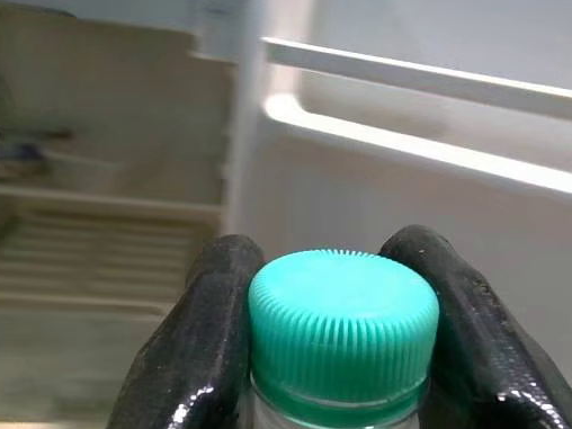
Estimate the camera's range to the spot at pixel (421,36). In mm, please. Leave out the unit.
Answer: 321
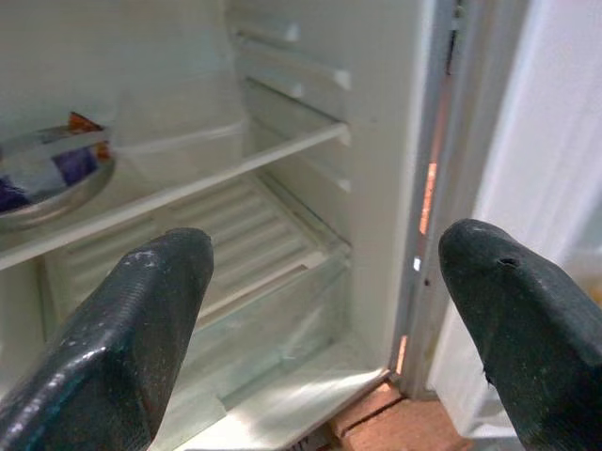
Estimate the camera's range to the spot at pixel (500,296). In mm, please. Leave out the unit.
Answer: 76
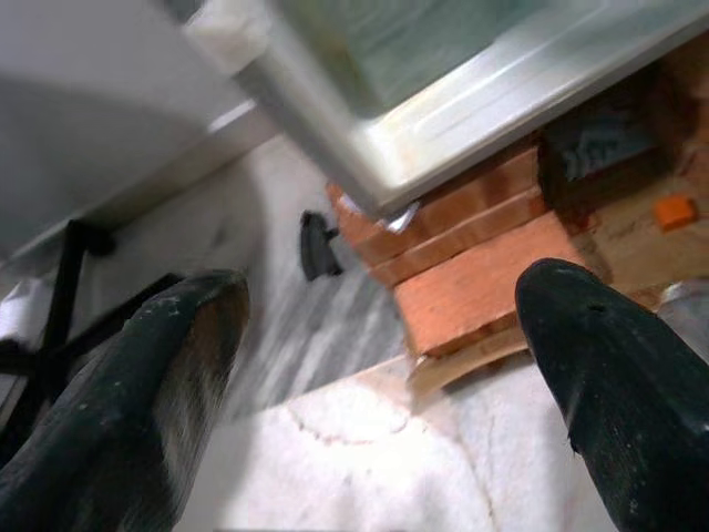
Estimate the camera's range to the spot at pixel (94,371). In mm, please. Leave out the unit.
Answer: 62
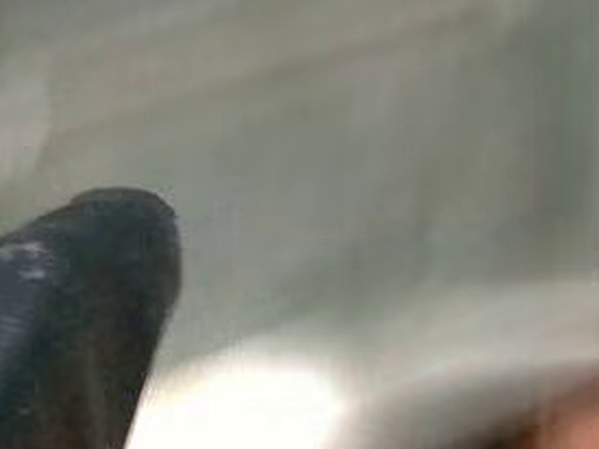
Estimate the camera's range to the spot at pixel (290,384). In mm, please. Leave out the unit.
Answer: 631
